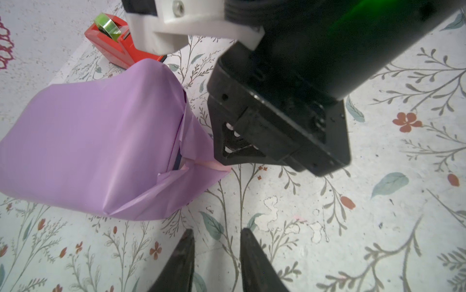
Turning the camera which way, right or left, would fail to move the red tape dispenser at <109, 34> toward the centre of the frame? right
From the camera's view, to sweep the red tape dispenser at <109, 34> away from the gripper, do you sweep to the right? no
